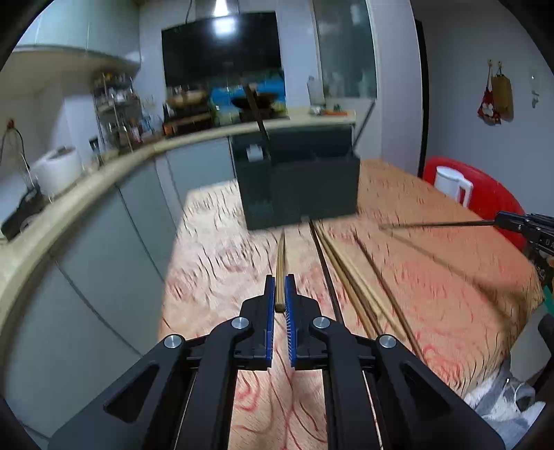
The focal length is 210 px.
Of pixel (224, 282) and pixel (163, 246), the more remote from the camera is pixel (163, 246).
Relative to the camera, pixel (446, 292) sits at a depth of 21.2 centimetres.
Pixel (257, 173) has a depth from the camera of 32.1 centimetres.
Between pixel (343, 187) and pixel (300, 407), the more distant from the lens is pixel (343, 187).
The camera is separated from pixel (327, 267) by 28.8 centimetres.
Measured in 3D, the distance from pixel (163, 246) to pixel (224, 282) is 92.9 centimetres.
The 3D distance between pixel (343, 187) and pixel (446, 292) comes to 24.3 centimetres.
